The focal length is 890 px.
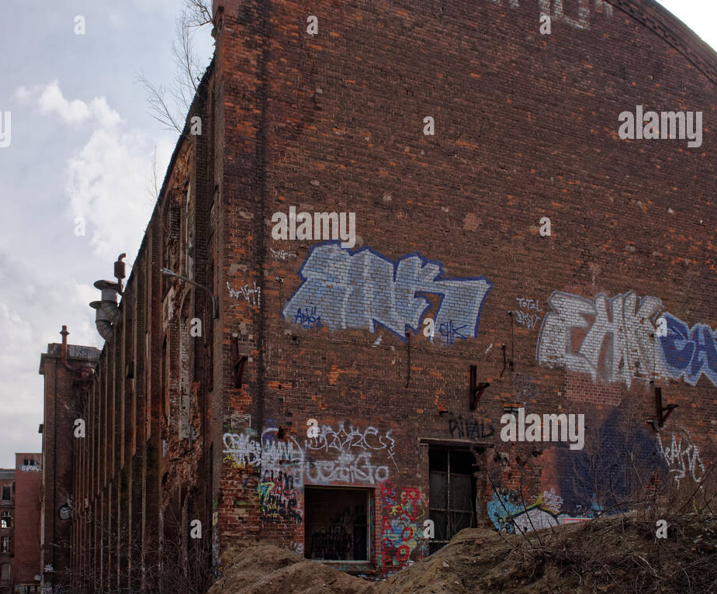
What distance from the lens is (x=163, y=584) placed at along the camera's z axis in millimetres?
13469

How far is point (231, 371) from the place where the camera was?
12.7m

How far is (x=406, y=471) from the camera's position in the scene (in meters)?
13.8

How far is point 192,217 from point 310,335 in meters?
3.43

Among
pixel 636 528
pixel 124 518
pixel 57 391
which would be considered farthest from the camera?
pixel 57 391

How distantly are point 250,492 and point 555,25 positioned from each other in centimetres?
1034

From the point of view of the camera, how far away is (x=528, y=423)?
1511cm

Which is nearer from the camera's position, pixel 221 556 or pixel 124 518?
pixel 221 556

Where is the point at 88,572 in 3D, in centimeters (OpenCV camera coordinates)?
(-902, 919, 2968)

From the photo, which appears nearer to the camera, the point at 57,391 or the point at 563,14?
the point at 563,14

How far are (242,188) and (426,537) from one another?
5967mm

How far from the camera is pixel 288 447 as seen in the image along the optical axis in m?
12.9

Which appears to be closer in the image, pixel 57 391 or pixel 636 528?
pixel 636 528

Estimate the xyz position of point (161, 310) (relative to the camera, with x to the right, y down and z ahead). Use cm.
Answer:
(-452, 31, 2024)

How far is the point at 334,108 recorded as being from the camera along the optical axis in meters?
14.3

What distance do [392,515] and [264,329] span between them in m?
3.37

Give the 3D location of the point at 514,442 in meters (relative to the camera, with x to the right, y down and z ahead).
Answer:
(2.54, 2.38, 14.88)

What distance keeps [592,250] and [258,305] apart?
262 inches

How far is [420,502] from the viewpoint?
13.8 m

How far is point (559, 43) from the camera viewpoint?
16733 millimetres

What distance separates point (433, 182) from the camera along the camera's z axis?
14.9 metres

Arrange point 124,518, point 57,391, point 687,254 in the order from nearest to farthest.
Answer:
point 687,254, point 124,518, point 57,391

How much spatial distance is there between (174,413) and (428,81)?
7795mm
